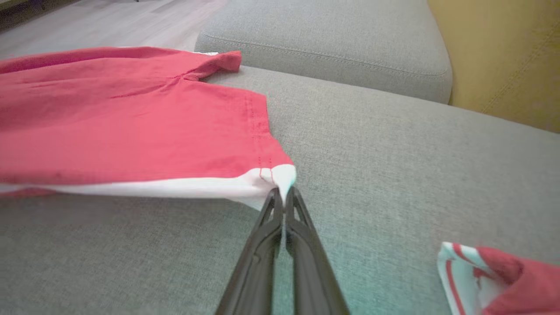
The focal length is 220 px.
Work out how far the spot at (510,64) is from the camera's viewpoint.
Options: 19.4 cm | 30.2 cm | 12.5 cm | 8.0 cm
30.2 cm
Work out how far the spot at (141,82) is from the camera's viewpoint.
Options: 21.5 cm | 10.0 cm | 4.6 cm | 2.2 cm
21.5 cm
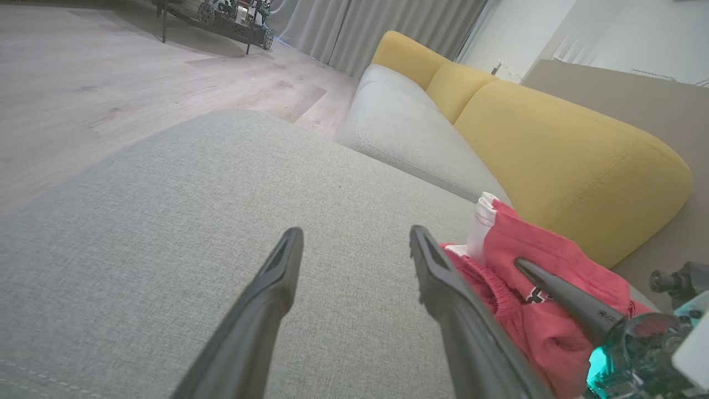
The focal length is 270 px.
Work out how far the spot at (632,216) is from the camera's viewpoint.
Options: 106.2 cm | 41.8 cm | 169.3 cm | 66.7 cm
66.7 cm
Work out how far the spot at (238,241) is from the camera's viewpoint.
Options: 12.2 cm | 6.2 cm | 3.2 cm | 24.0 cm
24.0 cm
